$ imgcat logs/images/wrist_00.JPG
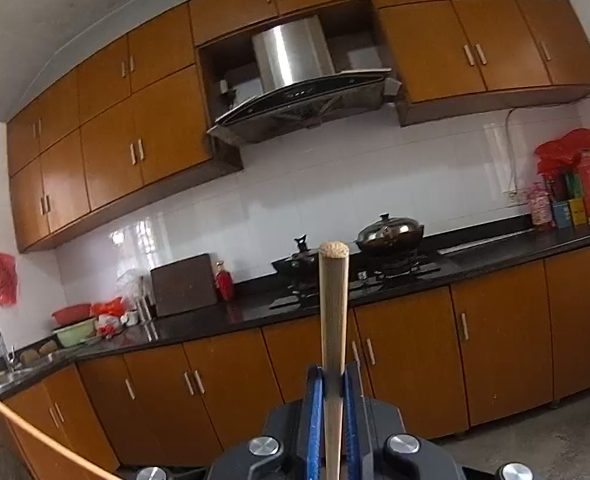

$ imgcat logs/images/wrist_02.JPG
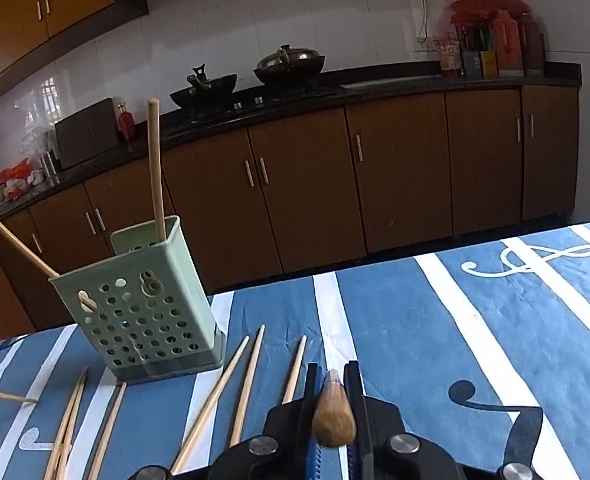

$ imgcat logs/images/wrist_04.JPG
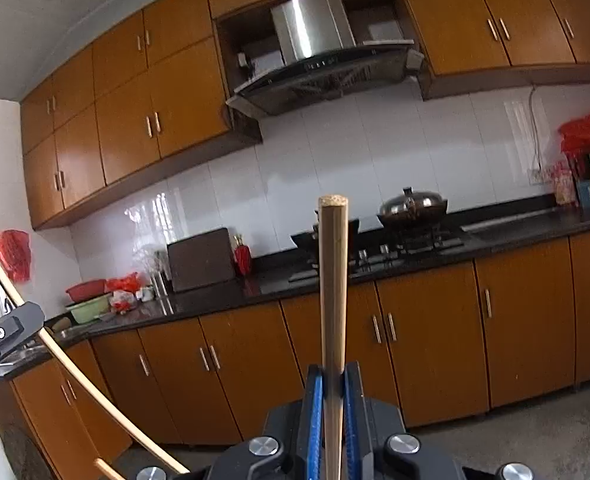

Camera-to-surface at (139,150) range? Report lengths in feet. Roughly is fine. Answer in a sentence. The surface at (139,150) has a depth from the camera of 6 feet.
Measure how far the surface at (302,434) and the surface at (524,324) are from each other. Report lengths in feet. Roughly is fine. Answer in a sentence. As the crow flies, the surface at (302,434) to the surface at (524,324) is 5 feet.
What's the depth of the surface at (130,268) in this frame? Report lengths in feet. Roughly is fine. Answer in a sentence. Relative to the camera, the surface at (130,268) sits at a depth of 7 feet.
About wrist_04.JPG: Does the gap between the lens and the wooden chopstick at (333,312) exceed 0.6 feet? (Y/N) N
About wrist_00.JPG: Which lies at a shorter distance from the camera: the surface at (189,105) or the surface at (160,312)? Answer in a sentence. Between the surface at (189,105) and the surface at (160,312), the one closer to the camera is the surface at (189,105).
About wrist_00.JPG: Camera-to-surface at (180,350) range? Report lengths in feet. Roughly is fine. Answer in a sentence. The camera is separated from the surface at (180,350) by 5 feet.
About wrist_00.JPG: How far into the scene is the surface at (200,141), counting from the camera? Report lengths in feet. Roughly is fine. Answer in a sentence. The photo places the surface at (200,141) at a depth of 5 feet.
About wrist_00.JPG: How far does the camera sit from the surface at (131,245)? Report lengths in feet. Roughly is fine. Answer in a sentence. Measured from the camera, the surface at (131,245) is 7 feet away.
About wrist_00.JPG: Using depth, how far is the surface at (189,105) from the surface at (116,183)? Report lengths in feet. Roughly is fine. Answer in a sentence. A string stretched from the surface at (189,105) to the surface at (116,183) would measure 2 feet.
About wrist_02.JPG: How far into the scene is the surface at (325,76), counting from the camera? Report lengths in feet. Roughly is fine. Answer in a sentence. Measured from the camera, the surface at (325,76) is 6 feet away.
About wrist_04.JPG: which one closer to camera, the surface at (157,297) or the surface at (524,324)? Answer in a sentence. When the surface at (157,297) and the surface at (524,324) are compared by distance to the camera, the closer is the surface at (524,324).
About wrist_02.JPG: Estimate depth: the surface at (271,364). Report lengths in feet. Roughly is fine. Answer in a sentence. From where the picture was taken, the surface at (271,364) is about 1 foot away.
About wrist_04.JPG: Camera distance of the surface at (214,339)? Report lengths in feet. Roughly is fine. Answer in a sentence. The distance from the camera to the surface at (214,339) is 5 feet.
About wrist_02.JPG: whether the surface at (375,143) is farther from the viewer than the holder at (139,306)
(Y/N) Y
